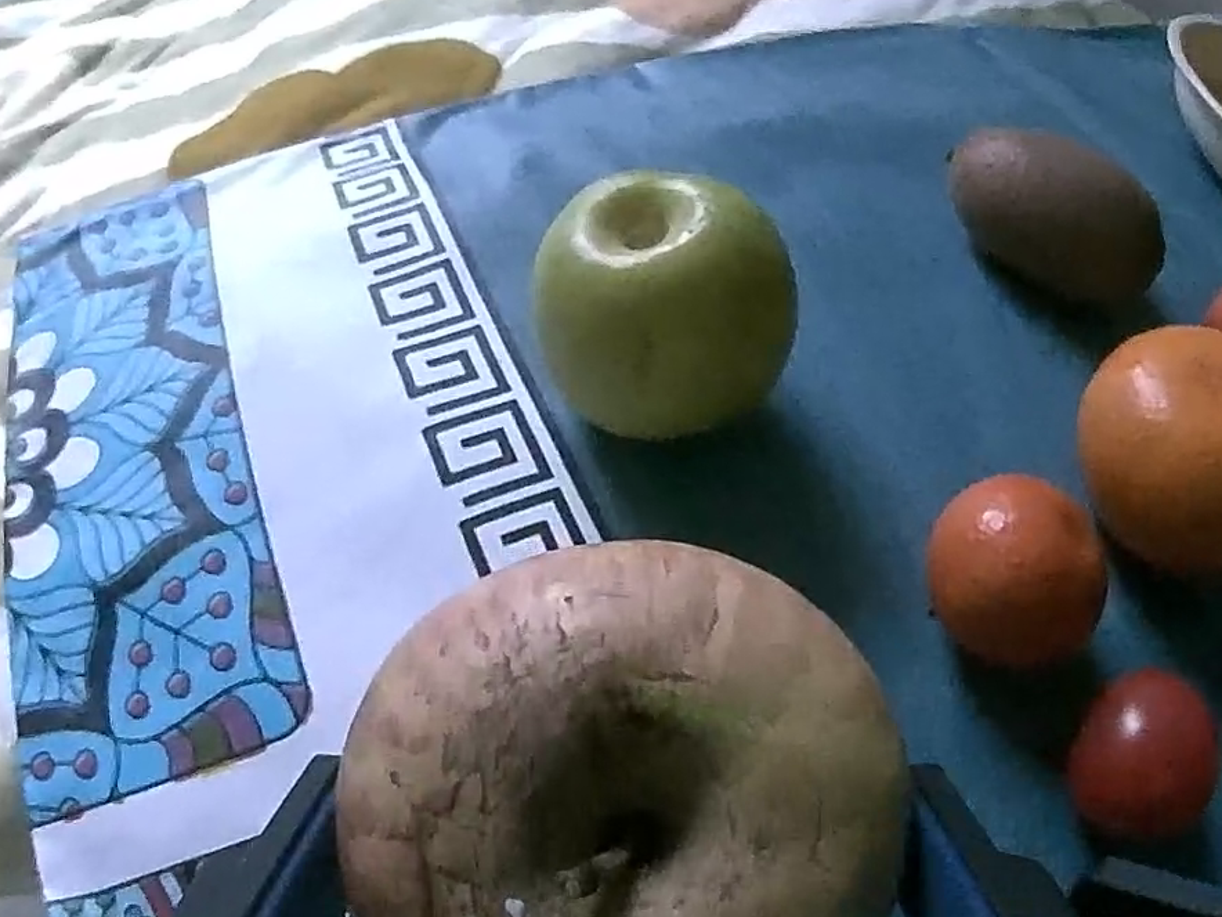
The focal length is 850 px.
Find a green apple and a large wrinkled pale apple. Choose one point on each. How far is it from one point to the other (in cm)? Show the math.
Green apple: at (661, 274), depth ≈ 14.1 cm
Large wrinkled pale apple: at (622, 791), depth ≈ 8.7 cm
Offset in the image plane ≈ 7.3 cm
Depth offset = 14.1 - 8.7 = 5.4 cm
Distance = √(offset in the image plane² + depth offset²) = √(7.3² + 5.4²) = 9.1 cm
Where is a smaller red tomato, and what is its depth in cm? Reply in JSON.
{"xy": [1145, 748], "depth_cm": 12.3}
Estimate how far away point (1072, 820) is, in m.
0.141
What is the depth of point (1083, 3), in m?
0.653
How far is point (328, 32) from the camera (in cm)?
57.6
